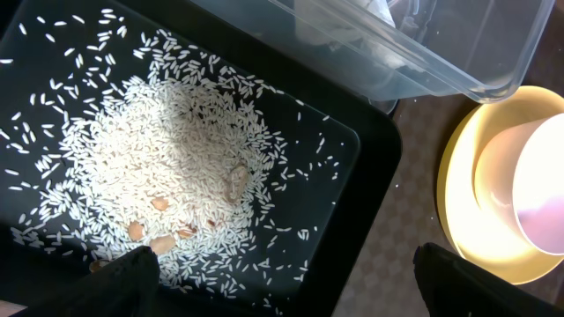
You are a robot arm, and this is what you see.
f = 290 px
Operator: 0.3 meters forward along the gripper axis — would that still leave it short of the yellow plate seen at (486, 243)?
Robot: nope
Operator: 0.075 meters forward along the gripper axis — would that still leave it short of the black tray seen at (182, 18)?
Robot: yep
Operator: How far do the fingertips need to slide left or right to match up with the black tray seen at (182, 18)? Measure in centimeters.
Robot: Best guess: 6.4 centimeters left.
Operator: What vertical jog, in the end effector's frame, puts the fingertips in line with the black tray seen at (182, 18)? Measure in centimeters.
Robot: The gripper's vertical error to the black tray seen at (182, 18), expressed in its own frame, is 7.3 centimeters up.
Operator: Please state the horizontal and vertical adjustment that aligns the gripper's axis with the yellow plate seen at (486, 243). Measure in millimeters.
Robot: To line the gripper up with the yellow plate seen at (486, 243) in its own frame, it should move 199 millimeters right and 124 millimeters down.
